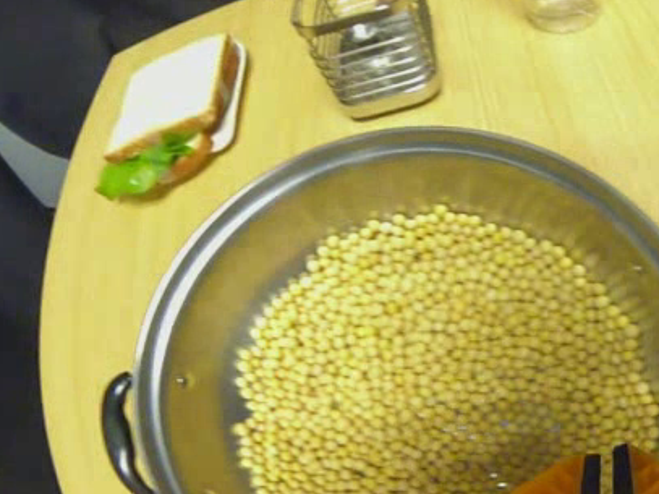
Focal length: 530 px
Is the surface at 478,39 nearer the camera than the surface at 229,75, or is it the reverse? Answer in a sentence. The surface at 478,39 is closest.
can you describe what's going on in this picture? a big metal pot holding lots of small round yellowish beans sits on a light wood-colored table. behind it there's a sandwich with leafy greens on the left, a metal wire basket near the top, and part of a clear glass-like item at the top right. an orange and black piece, probably part of the gripper, pokes in at the bottom right corner.
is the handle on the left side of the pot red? no, it's black
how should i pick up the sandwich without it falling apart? slide support under the whole sandwich and lift it gently, keeping it level so the filling doesn't slip out.
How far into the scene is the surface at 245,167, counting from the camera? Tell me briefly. 408 millimetres or so.
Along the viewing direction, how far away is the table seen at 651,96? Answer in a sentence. It's about 282 millimetres away.
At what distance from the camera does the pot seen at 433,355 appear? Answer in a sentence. The depth is 259 millimetres.
